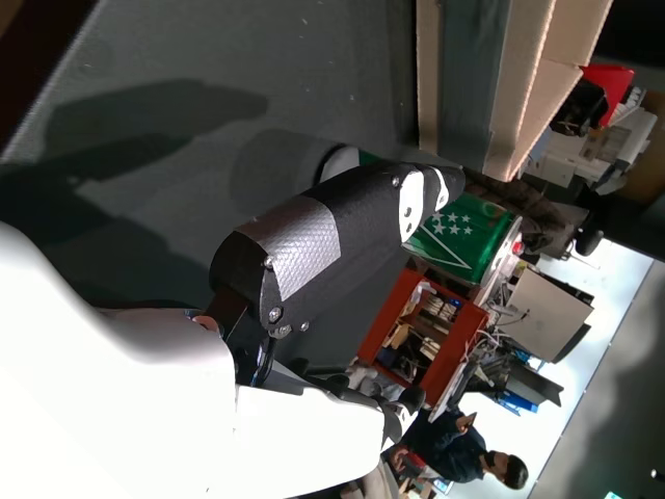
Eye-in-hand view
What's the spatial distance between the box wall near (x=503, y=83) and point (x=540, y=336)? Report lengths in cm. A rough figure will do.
Approximately 201 cm

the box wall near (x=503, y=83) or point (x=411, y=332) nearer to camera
The box wall near (x=503, y=83)

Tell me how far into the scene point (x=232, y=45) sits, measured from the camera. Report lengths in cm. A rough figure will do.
Approximately 18 cm

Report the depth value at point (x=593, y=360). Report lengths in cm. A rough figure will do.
Approximately 481 cm

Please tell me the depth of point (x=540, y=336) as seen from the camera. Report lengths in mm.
Approximately 2012 mm

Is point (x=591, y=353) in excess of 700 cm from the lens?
No

